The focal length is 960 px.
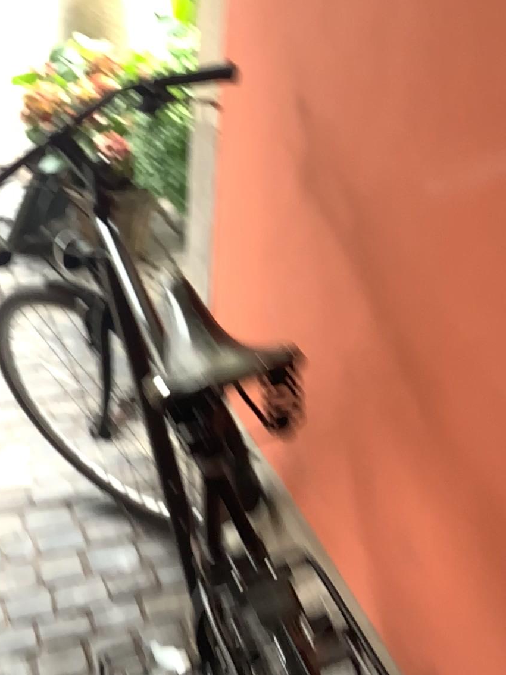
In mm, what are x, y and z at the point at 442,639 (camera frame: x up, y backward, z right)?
(-424, -1362, 265)

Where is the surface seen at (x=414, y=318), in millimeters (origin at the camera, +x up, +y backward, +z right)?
(28, -1339, 227)

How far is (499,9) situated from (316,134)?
0.55 m

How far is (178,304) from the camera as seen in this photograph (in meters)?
0.99

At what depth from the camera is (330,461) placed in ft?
5.48

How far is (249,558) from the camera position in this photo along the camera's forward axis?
1.12 meters

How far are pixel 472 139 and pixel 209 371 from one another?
1.47 feet

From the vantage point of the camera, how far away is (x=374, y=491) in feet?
5.04

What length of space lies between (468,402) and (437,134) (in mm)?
343

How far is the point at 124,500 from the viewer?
2303mm

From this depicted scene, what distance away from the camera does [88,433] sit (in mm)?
2529

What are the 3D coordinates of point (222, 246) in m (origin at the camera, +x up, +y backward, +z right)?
(0.20, -2.08, -0.07)

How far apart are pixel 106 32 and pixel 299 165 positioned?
224cm

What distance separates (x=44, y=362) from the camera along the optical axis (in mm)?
2622

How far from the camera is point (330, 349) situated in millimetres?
1611

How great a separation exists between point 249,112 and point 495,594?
3.35 feet

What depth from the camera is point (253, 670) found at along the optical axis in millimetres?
990
